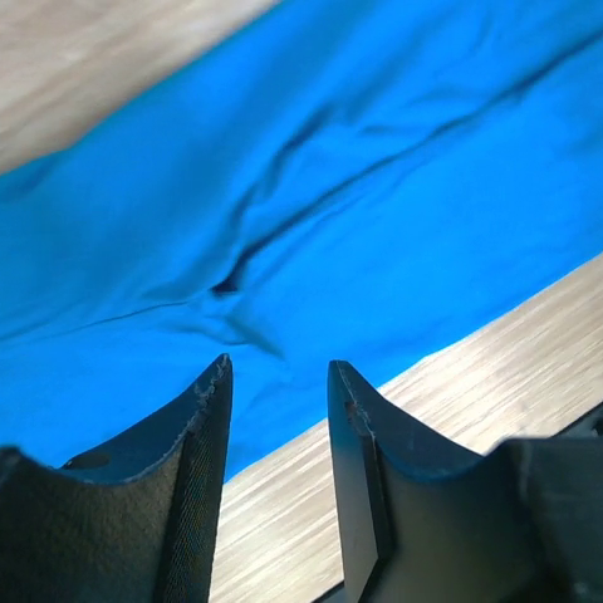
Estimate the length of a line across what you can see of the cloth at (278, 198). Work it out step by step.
Physical size ≈ 19.7 cm
Edge pixels: (201, 59), (381, 382)
Size in pixels = √((381 − 201)² + (382 − 59)²) = 370 px
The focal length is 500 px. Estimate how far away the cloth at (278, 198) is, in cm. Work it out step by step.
Distance = focal length × physical size ÷ size in pixels = 500 × 19.7 ÷ 370 = 26.6 cm
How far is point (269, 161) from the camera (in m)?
0.227
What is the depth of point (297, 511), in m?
0.330
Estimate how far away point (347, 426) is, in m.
0.097
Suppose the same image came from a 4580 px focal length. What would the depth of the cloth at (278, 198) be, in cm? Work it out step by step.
Distance = focal length × physical size ÷ size in pixels = 4580 × 19.7 ÷ 370 = 243.9 cm
